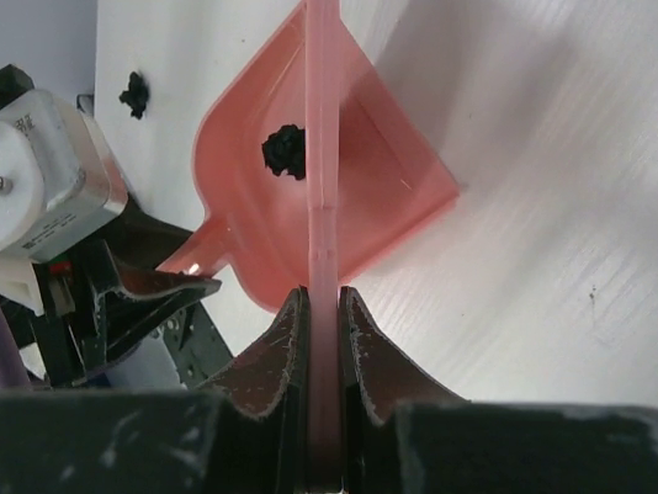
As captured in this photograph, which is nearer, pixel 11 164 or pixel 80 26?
pixel 11 164

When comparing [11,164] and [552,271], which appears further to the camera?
[552,271]

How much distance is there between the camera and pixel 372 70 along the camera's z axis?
0.242 m

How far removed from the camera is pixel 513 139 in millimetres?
191

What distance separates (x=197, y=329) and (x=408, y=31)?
1.189 ft

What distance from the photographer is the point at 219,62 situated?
36.3 centimetres

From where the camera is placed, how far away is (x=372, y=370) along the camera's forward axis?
8.8 centimetres

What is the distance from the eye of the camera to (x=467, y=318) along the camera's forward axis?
0.742ft

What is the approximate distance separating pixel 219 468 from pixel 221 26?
37.2cm

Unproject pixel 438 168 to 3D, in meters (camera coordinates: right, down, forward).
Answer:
(0.051, -0.037, 0.223)

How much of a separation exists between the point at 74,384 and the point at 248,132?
174mm

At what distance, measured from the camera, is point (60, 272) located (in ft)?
0.617

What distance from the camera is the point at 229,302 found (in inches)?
16.72

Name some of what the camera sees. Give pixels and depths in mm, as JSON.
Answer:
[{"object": "pink brush", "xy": [320, 118], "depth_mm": 138}, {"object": "table", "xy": [588, 118], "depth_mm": 168}]

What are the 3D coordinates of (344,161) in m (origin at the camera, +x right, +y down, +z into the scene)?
(0.008, -0.047, 0.263)

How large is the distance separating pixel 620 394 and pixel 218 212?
22.8cm

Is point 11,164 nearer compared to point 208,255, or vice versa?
point 11,164

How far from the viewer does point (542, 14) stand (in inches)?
6.80
